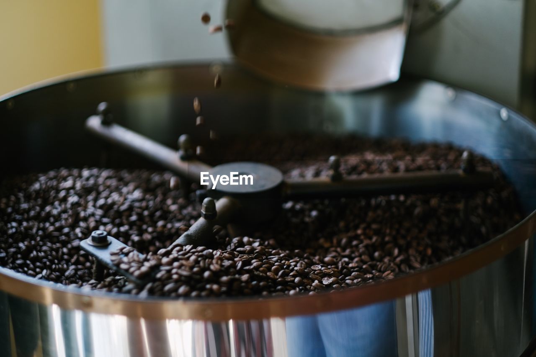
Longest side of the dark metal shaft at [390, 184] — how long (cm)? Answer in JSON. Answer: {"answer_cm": 22.0}
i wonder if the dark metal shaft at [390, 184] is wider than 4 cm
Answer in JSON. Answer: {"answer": false}
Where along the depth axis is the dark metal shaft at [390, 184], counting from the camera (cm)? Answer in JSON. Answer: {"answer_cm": 95.4}
